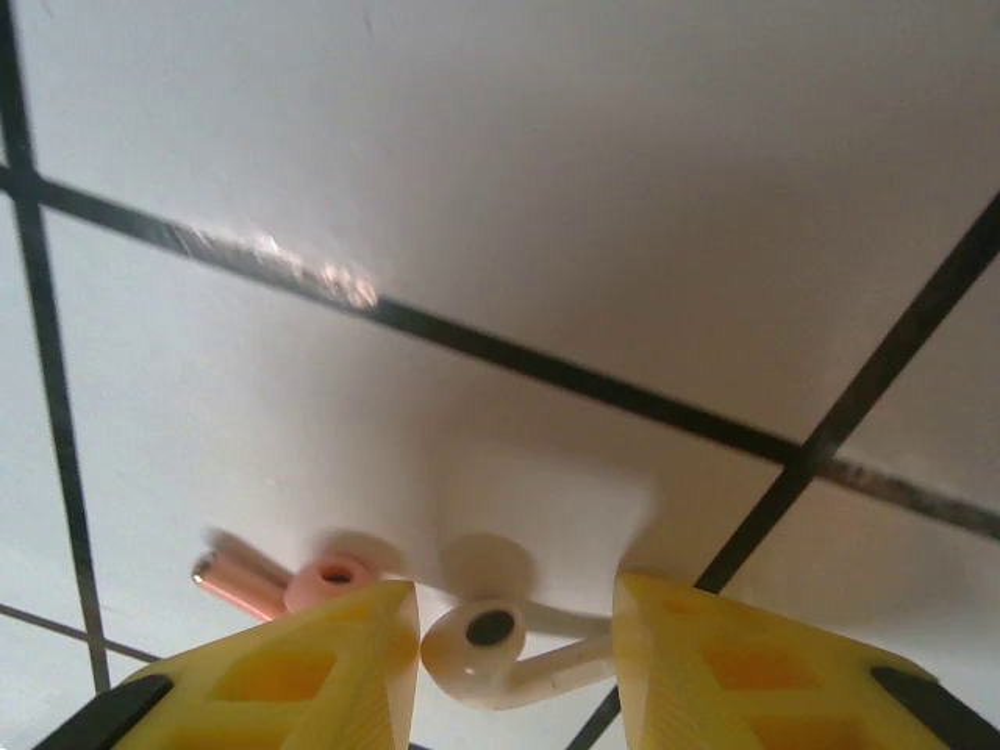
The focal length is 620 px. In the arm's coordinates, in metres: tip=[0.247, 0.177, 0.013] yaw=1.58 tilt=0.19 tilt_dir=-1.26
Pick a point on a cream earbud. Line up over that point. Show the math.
Cream earbud: pixel (478, 633)
Spot straight below the gripper: (513, 609)
Gap right in the picture: about -0.004 m
Gap up in the picture: about -0.003 m
Picture right, in the arm's axes = (cos(yaw), sin(yaw)) = (cos(1.58), sin(1.58)) = (-0.009, 1.000)
Picture up, in the arm's axes = (-sin(yaw), cos(yaw)) = (-1.000, -0.009)
Move = gap right * picture right + gap up * picture up = -0.004 * (-0.009, 1.000) + (-0.003) * (-1.000, -0.009) = (0.003, -0.004) m
Target = tip + move = (0.247, 0.177) + (0.003, -0.004) = (0.250, 0.173) m
Distance to move = sqrt(0.003^2 + (-0.004)^2) = 0.005 m
Lined up before the move (within 0.02 m)? 0.005 < 0.02, so yes
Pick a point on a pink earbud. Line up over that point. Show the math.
Pink earbud: pixel (321, 578)
Spot straight below the gripper: (513, 609)
Gap right in the picture: about -0.030 m
Gap up in the picture: about 0.002 m
Picture right, in the arm's axes = (cos(yaw), sin(yaw)) = (cos(1.58), sin(1.58)) = (-0.009, 1.000)
Picture up, in the arm's axes = (-sin(yaw), cos(yaw)) = (-1.000, -0.009)
Move = gap right * picture right + gap up * picture up = -0.030 * (-0.009, 1.000) + 0.002 * (-1.000, -0.009) = (-0.002, -0.030) m
Target = tip + move = (0.247, 0.177) + (-0.002, -0.030) = (0.245, 0.147) m
Distance to move = sqrt((-0.002)^2 + (-0.030)^2) = 0.030 m
Lined up before the move (within 0.02 m)? 0.030 >= 0.02, so no
